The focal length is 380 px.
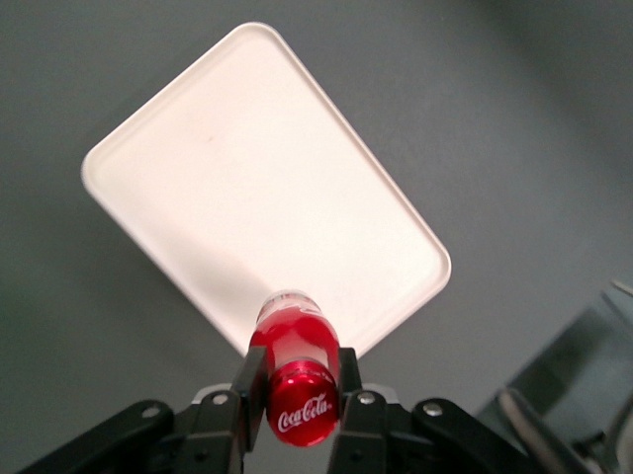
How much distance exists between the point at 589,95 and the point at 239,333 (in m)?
0.500

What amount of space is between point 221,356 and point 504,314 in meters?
0.348

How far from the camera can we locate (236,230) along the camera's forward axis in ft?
1.367

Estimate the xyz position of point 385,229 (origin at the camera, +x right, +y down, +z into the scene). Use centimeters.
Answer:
(7.3, -0.9, 43.7)

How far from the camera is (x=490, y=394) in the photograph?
0.482 metres

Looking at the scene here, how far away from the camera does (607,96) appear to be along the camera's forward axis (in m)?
0.455

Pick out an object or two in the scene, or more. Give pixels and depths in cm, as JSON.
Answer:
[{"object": "coke bottle", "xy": [293, 369], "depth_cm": 13.5}]

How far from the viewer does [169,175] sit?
1.316 ft

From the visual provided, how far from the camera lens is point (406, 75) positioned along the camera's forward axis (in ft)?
1.382

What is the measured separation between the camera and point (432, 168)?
43.8cm

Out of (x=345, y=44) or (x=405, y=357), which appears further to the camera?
(x=405, y=357)

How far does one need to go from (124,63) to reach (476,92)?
0.381 meters

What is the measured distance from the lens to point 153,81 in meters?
0.390

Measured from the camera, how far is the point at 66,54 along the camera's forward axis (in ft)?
1.236

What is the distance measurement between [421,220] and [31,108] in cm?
42.4

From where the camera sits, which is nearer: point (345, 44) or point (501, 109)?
point (345, 44)

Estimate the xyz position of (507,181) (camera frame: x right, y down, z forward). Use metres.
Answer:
(0.223, -0.067, 0.452)

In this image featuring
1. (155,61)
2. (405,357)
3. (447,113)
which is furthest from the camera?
(405,357)
